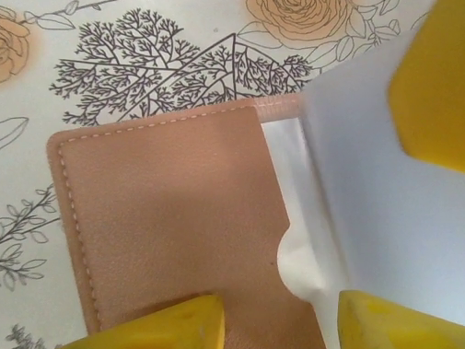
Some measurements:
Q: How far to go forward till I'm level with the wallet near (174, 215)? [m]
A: 0.014 metres
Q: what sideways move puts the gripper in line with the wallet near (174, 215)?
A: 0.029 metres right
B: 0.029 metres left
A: B
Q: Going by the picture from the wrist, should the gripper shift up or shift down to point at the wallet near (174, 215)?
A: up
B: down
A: A
